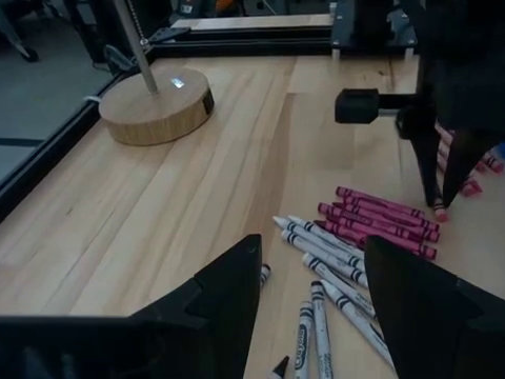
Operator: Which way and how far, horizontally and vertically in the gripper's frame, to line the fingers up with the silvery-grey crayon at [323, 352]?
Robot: Right 14 millimeters, down 114 millimeters
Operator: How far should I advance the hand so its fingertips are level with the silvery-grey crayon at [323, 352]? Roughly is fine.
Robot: Around 73 millimeters
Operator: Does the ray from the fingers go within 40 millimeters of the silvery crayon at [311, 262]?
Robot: No
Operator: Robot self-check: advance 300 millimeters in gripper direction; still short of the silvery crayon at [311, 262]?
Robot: No
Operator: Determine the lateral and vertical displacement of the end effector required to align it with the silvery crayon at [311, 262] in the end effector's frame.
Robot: Right 10 millimeters, down 86 millimeters
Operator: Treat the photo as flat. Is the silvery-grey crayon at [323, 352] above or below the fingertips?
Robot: Below
